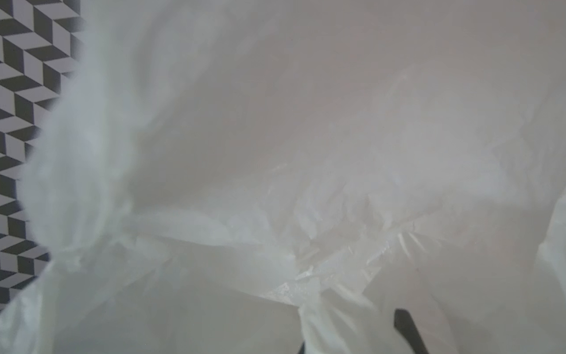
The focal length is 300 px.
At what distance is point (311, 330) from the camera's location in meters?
0.063

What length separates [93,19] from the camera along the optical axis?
0.443 meters

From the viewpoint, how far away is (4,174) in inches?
19.19

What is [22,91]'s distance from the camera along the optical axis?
45.5 cm

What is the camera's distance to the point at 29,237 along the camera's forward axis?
1.771 feet

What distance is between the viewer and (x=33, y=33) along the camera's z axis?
1.426ft

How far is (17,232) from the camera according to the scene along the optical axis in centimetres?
53.0

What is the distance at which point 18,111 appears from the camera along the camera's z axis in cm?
46.3
